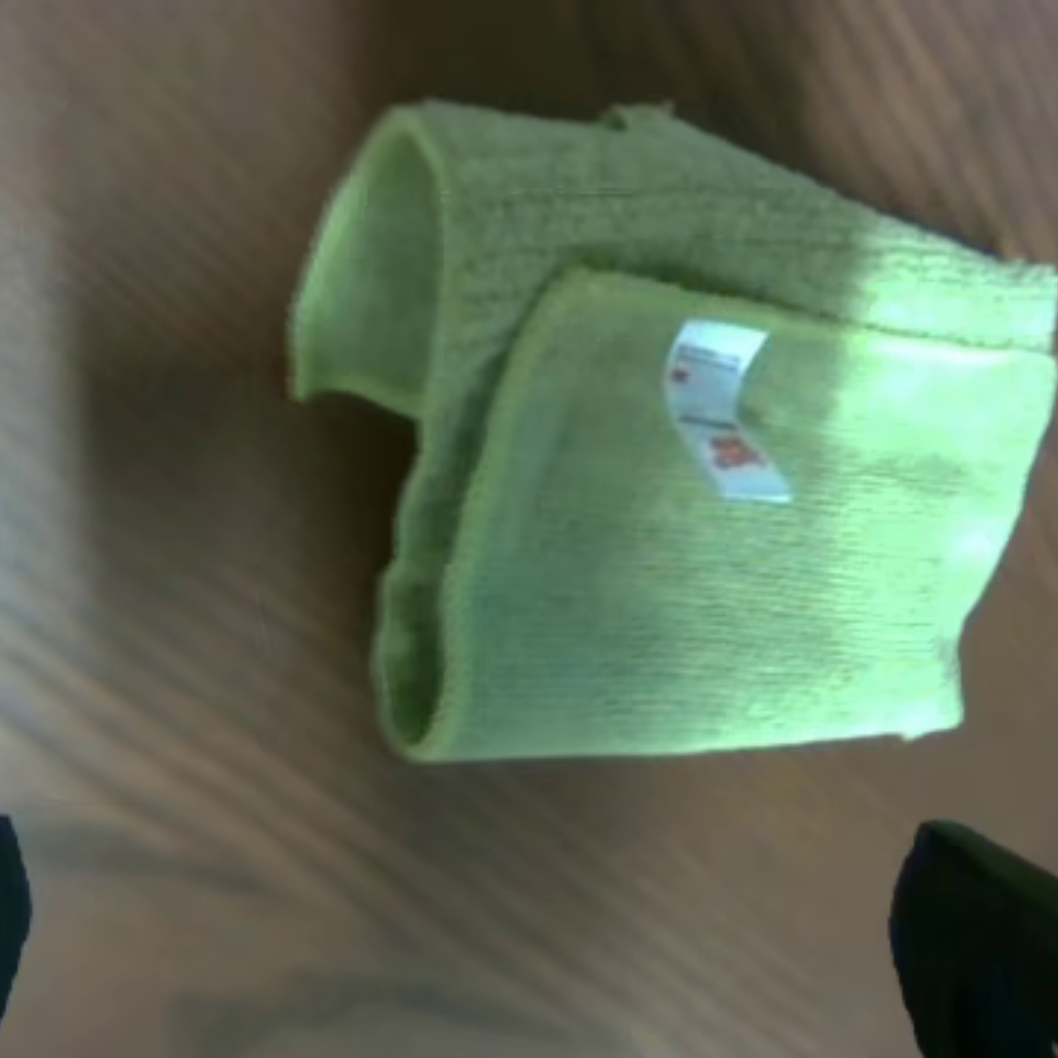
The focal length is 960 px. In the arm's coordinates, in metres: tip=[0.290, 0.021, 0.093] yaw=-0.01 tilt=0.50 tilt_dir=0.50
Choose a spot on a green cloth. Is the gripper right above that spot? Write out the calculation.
Green cloth: pixel (630, 615)
Where the gripper would land: (216, 591)
Gap right in the image: about 0.071 m
Gap up in the image: about -0.002 m
Image right, in the arm's axes = (cos(yaw), sin(yaw)) = (cos(-0.01), sin(-0.01)) = (1.000, -0.010)
Image up, in the arm's axes = (-sin(yaw), cos(yaw)) = (0.010, 1.000)
Move = gap right * image right + gap up * image up = 0.071 * (1.000, -0.010) + (-0.002) * (0.010, 1.000) = (0.071, -0.003) m
New position = tip + move = (0.290, 0.021) + (0.071, -0.003) = (0.361, 0.018) m
Length of the move = sqrt(0.071^2 + (-0.003)^2) = 0.071 m
Lined up (within 0.02 m)? 0.071 >= 0.02, so no
